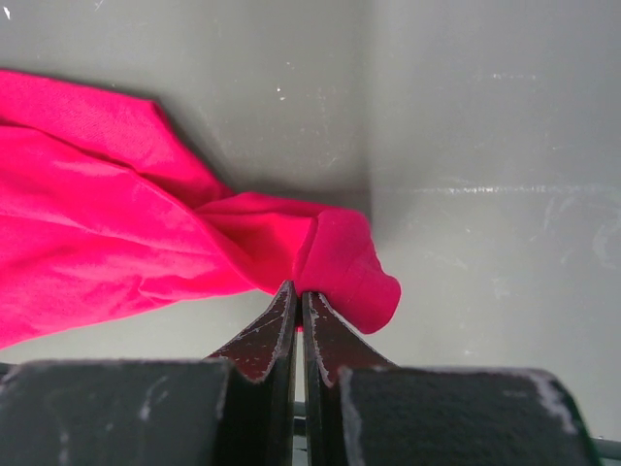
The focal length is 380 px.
range to point (408, 38)	191 millimeters
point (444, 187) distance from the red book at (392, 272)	red book not visible
point (464, 98) range from camera	196 millimeters
cloth pixel	(98, 223)
